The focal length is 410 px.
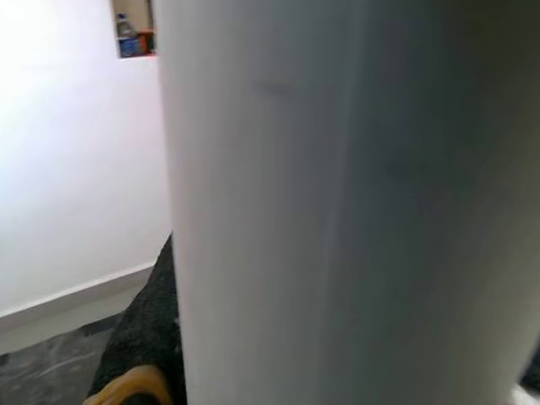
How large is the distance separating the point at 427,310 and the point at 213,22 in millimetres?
36

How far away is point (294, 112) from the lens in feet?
0.120

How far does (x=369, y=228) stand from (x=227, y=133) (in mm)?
16

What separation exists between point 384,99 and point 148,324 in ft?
0.170

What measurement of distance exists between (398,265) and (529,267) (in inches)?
0.50

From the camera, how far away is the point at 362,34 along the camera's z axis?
0.033 m

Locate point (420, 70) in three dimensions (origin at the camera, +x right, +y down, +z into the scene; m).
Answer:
(0.012, -0.011, 0.033)

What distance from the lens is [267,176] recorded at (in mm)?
40

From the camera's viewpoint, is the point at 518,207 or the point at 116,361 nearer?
the point at 518,207

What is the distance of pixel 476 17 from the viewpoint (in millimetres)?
32

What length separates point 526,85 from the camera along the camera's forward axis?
1.32 inches

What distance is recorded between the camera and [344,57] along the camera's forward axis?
3.4 centimetres

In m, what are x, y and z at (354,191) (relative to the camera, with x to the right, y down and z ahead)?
(0.008, -0.001, 0.037)

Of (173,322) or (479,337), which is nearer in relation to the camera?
(479,337)

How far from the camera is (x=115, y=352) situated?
0.065 m

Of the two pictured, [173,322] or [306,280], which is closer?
[306,280]

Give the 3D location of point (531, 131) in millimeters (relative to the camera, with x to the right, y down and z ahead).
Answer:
(22, -6, 35)

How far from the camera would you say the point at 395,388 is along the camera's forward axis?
0.176ft

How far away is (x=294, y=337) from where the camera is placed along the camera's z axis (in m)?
0.051

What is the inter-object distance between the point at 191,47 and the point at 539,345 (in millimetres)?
89

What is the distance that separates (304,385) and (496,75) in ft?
0.140
